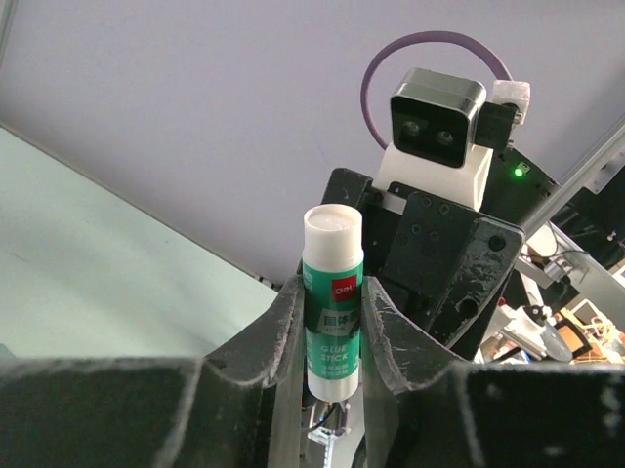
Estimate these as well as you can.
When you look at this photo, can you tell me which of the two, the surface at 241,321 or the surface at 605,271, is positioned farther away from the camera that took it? The surface at 605,271.
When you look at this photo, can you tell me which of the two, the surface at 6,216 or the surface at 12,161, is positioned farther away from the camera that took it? The surface at 12,161.
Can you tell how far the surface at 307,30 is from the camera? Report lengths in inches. About 28.6 in.
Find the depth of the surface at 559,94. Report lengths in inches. About 28.0 in.
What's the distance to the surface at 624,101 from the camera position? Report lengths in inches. About 27.7 in.
